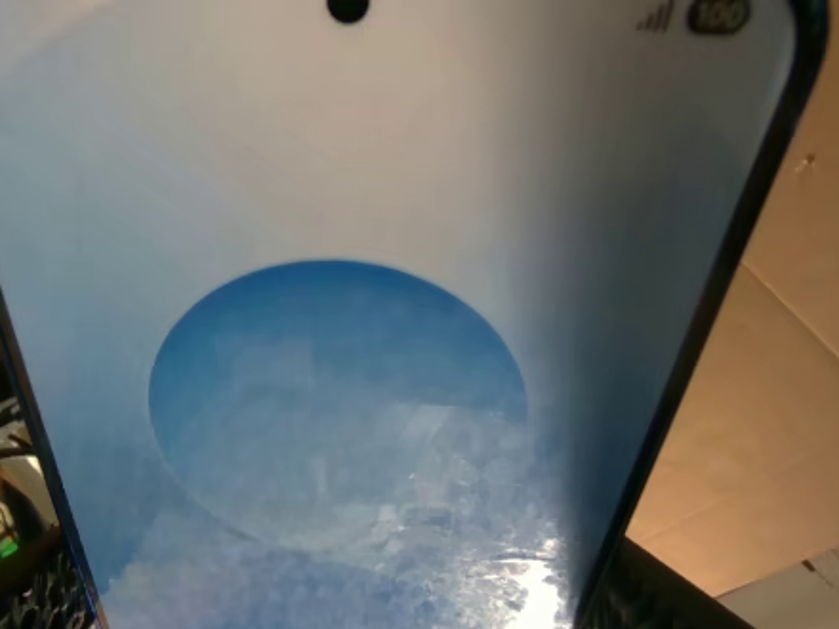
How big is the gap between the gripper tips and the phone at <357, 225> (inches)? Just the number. 2.2
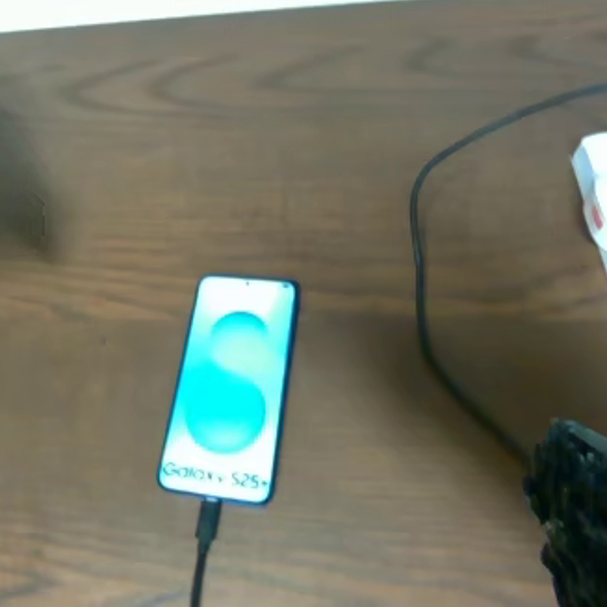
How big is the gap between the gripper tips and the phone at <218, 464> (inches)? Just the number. 12.2
